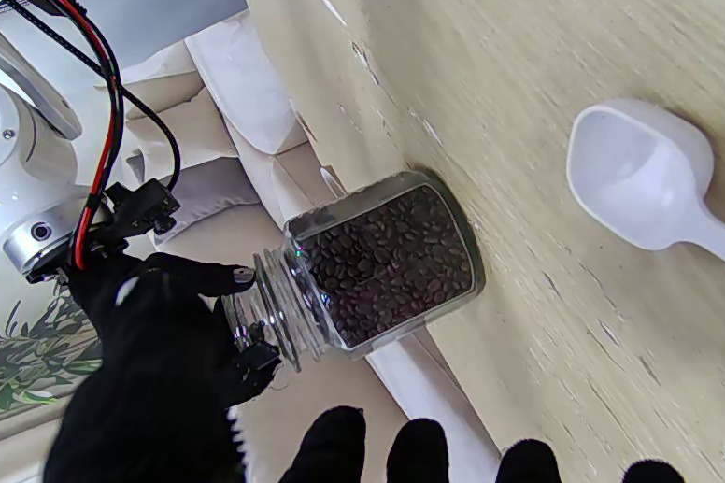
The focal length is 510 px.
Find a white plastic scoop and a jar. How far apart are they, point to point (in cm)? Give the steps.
White plastic scoop: pixel (640, 152), depth ≈ 15.5 cm
Jar: pixel (374, 269), depth ≈ 35.1 cm
Difference in the image plane ≈ 9.8 cm
Depth difference = 35.1 − 15.5 = 19.6 cm
Straight-line distance = √(difference in the image plane² + depth difference²) = √(9.8² + 19.6²) = 21.9 cm
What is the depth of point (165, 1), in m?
2.141
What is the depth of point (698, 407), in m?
0.217
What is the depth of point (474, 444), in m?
0.645
